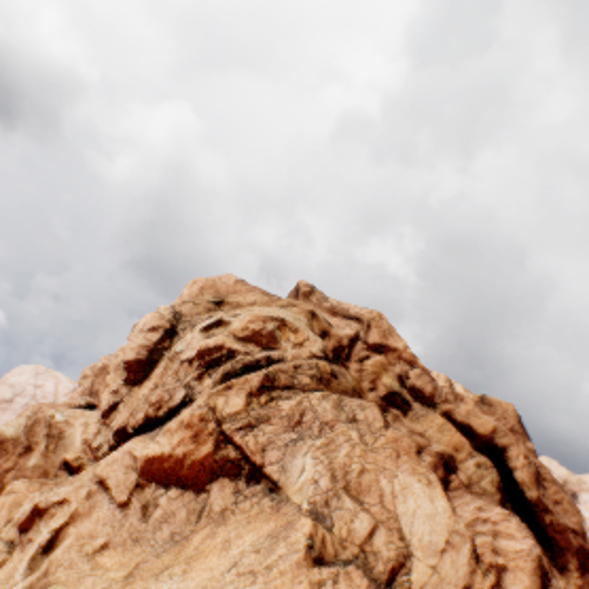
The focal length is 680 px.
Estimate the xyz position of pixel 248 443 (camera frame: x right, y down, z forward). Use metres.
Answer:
(-2.13, 7.12, 30.72)

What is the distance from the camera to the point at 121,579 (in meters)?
26.7

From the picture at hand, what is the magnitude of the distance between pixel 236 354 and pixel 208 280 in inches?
297

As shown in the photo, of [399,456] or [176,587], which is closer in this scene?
[176,587]

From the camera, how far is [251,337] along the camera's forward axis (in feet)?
113

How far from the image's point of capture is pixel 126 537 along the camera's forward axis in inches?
1118

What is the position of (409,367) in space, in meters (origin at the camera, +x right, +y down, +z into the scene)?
(6.68, 4.62, 39.67)

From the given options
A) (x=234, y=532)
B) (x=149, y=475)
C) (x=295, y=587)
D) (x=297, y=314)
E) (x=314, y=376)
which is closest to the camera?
(x=295, y=587)

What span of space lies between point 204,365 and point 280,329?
4808 millimetres

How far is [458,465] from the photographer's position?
122 feet

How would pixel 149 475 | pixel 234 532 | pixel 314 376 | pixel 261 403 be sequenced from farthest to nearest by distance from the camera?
pixel 314 376 → pixel 261 403 → pixel 149 475 → pixel 234 532

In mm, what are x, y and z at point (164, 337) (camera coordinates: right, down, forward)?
(-6823, 2562, 34941)

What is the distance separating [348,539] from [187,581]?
6986 mm

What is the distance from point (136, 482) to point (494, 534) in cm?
1785

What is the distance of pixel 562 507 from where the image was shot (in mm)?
43995

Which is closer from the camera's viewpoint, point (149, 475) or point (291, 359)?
point (149, 475)

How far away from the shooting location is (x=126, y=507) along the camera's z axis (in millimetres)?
29283

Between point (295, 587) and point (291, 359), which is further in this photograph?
point (291, 359)

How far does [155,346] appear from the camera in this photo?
114 ft

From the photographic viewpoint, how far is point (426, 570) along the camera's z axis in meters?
29.4

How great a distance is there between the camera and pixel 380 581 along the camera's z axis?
2796 centimetres

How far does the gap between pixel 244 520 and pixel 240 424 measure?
14.2 feet

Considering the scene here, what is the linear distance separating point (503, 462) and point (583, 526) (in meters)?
9.39
